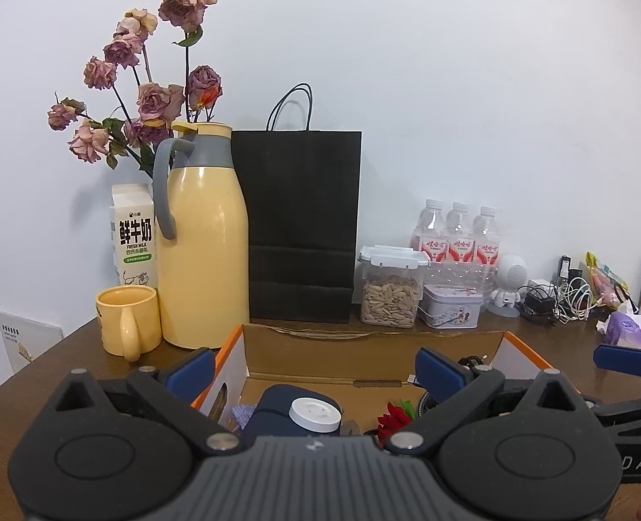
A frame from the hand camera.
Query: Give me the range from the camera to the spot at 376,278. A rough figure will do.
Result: Depth: 52 cm.
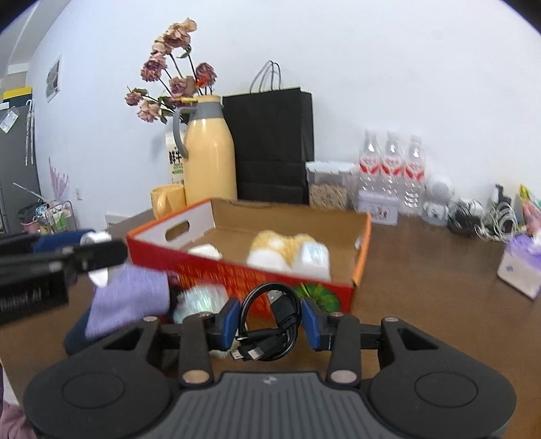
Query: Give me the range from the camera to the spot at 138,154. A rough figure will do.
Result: Depth: 99 cm.
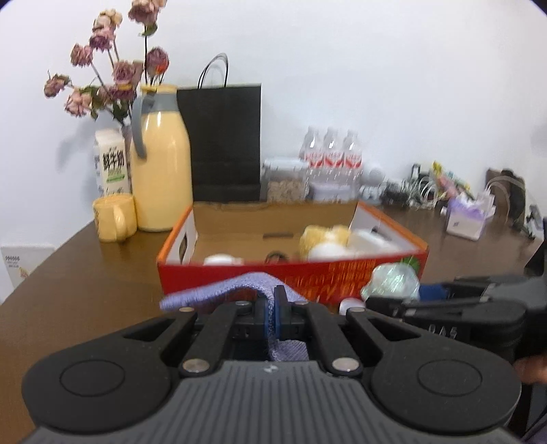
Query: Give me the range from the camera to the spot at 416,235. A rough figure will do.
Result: Depth: 52 cm.
